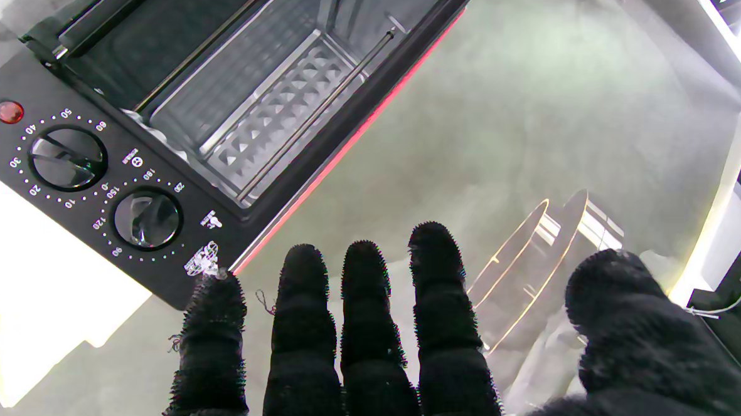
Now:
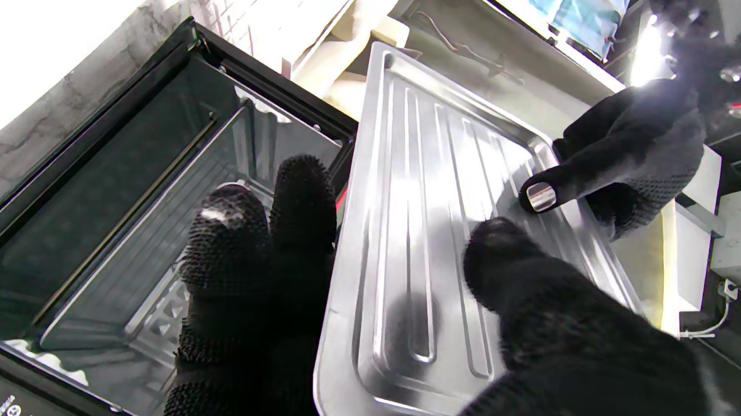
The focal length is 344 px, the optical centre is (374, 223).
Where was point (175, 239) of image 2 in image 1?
[248, 78]
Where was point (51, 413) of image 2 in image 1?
[166, 171]
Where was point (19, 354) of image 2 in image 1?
[136, 121]
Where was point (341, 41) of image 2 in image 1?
out of view
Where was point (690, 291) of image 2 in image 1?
[711, 270]
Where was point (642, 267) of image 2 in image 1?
[680, 225]
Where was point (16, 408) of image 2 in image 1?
[139, 160]
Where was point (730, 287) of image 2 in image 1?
out of view
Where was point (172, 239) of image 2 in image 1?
[246, 77]
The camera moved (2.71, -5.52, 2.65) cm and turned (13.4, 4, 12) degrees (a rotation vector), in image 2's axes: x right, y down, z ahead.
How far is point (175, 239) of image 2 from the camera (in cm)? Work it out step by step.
Match in image 1: (248, 78)
Lens distortion: small
With the camera's turn undone = (248, 78) rotated by (-13.4, -4, -12) degrees = (210, 192)
Shift in y = 192 - 239 = -47 px
Pixels from centre = 192 - 223 = -31 px
Depth = (focal length * move down - pixels from centre * move ahead) / shift = (344 * (-5.52) - (-31) * 2.65) / (-47) = (-1898.88 - (-82.15)) / (-47) = -1816.73 / (-47) = 38.7 cm
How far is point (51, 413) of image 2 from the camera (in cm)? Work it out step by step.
Match in image 1: (166, 171)
Lens distortion: too large to triangulate
Depth by eye: about 18.0 cm
